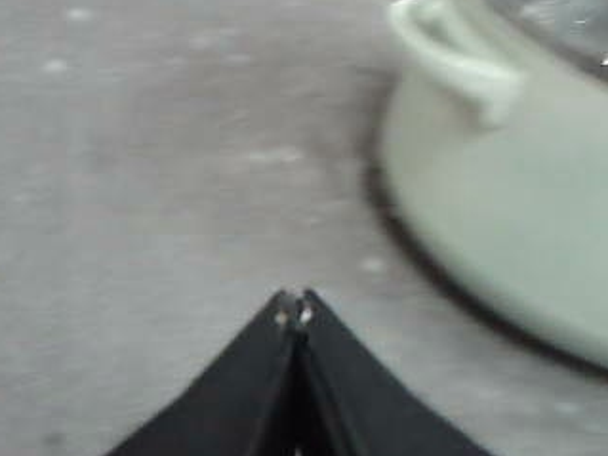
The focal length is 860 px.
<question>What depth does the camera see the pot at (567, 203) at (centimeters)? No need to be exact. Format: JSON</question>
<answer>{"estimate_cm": 34}</answer>
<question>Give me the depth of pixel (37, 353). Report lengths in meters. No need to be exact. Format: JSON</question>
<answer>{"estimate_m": 0.34}</answer>
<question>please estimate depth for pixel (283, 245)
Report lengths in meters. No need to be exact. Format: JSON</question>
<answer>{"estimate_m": 0.42}</answer>
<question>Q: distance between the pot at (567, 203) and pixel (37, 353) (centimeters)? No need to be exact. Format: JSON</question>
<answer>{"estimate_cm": 21}</answer>
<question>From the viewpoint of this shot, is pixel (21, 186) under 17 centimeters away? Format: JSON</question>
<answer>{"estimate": false}</answer>
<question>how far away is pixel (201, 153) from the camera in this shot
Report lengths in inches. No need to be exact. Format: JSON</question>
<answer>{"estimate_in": 18}</answer>
